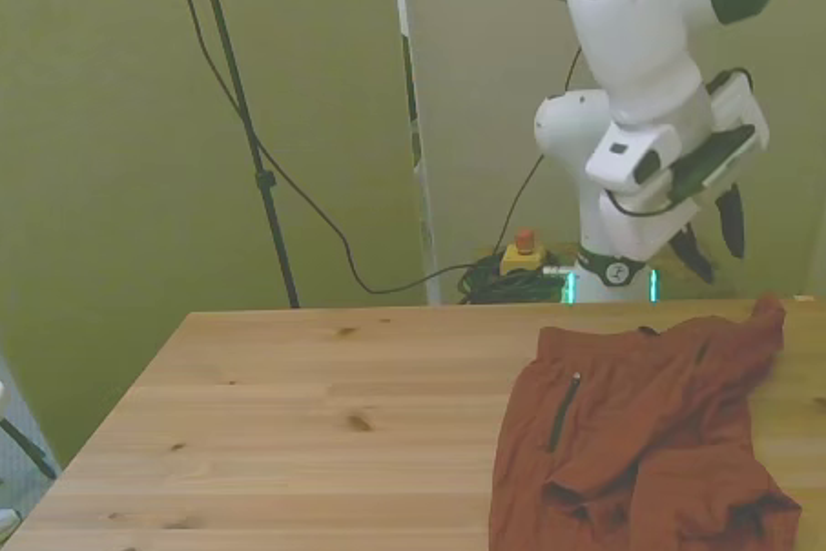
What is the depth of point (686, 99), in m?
0.621
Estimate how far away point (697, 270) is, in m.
0.762
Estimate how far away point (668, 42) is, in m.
0.591
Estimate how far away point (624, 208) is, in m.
0.657
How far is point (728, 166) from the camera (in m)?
0.707
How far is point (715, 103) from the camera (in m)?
0.683
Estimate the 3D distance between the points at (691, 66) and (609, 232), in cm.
16.1
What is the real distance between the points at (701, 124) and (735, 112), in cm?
7.1
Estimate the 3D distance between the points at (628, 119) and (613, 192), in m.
0.065
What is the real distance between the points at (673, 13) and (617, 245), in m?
0.206
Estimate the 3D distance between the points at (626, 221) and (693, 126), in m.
0.100
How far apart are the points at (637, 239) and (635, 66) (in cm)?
15.8
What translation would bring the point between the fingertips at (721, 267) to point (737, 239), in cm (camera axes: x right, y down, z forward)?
1.2, -2.7, -1.9
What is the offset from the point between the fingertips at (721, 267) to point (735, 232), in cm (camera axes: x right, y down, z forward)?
0.8, -3.3, -2.5
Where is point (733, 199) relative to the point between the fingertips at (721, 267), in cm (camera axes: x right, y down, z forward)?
0.0, -6.4, -4.4
